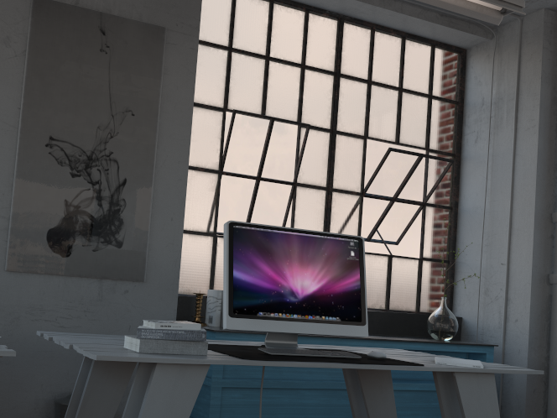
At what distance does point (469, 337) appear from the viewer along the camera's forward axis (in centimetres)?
599

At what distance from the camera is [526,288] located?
5.54m

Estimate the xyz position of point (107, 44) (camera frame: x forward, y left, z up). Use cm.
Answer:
(464, 106, 102)

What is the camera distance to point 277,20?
563cm

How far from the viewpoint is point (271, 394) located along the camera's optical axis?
4.55 m

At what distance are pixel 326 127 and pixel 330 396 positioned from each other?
2.10 m

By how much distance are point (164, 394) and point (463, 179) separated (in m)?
4.27

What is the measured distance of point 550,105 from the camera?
5730 mm

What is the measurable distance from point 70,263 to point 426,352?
261 centimetres

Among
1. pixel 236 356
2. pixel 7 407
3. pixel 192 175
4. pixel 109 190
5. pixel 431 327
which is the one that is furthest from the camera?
pixel 431 327

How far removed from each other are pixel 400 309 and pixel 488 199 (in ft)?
3.67

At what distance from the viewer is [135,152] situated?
467 cm

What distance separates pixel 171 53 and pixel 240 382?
2.15 meters

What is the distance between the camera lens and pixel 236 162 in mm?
5348

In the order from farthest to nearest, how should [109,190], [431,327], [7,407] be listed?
[431,327]
[109,190]
[7,407]

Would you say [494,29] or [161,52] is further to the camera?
[494,29]

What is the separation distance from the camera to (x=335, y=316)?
3.37 meters

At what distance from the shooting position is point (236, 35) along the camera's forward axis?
5462mm

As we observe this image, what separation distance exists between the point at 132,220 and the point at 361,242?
1707 mm

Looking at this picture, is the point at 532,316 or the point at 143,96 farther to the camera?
the point at 532,316

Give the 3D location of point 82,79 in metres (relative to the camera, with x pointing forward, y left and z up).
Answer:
(4.55, 1.20, 0.79)

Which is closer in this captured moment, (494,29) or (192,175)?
(192,175)

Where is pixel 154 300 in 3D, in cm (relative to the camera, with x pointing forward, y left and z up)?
(468, 79, -58)
